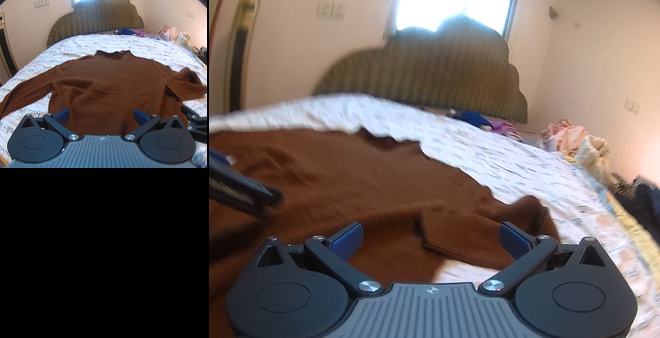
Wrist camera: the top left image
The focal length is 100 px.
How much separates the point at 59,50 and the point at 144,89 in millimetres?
490

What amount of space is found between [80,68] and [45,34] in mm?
879

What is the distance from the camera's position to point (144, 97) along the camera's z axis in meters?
0.220

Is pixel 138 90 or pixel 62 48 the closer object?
pixel 138 90

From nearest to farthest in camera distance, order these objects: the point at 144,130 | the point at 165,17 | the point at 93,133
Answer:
the point at 144,130 < the point at 93,133 < the point at 165,17

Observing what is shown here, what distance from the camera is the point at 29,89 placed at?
251 millimetres

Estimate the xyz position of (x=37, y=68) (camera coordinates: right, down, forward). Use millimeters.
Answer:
(-274, -81, 346)

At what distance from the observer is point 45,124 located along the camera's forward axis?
82 mm

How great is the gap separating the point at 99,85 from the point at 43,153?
0.218 m

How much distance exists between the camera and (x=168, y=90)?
237mm

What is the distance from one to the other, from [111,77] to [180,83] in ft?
0.767

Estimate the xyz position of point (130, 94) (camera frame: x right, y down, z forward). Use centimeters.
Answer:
(7.1, 1.9, 23.0)

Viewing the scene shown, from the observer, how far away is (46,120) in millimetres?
77

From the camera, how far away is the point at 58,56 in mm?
420

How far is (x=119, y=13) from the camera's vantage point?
4.070 feet

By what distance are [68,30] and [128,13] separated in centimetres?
119.4

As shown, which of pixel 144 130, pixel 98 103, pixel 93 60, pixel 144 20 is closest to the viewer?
pixel 144 130

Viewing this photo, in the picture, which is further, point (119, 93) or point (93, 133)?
point (119, 93)

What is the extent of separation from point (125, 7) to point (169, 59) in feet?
4.896

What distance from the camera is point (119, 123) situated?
0.564ft

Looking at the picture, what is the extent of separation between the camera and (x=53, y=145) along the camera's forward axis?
0.047 m

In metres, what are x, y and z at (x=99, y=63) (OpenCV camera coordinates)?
(-0.008, -0.089, 0.359)
